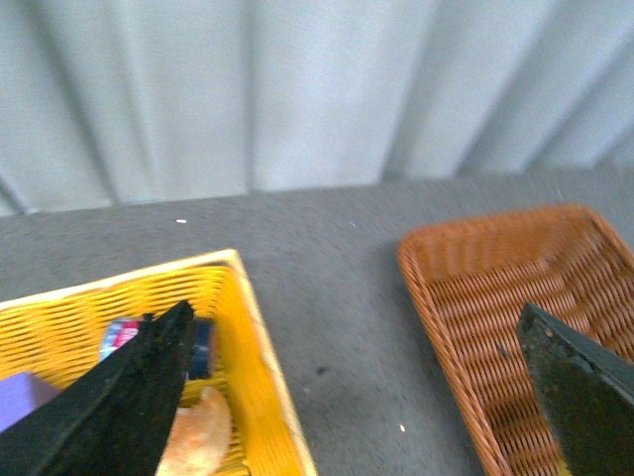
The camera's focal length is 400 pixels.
Tell me if the spot at pixel 548,212 is beyond 20 cm from the camera.
a. Yes
b. No
a
When you look at this picture and think about how far things are from the camera, which would you say is nearer, the spot at pixel 21,62 or the spot at pixel 556,420?
a. the spot at pixel 556,420
b. the spot at pixel 21,62
a
Estimate the real-world distance between the spot at pixel 220,84 and the spot at pixel 450,188.
a. 32.6 cm
b. 16.3 cm
a
Depth reading at the spot at pixel 220,84?
a. 32.1 cm
b. 20.6 cm
c. 13.2 cm
a
Camera distance of the spot at pixel 450,188?
a. 142.1 cm
b. 85.7 cm
c. 51.7 cm
d. 235.6 cm
c
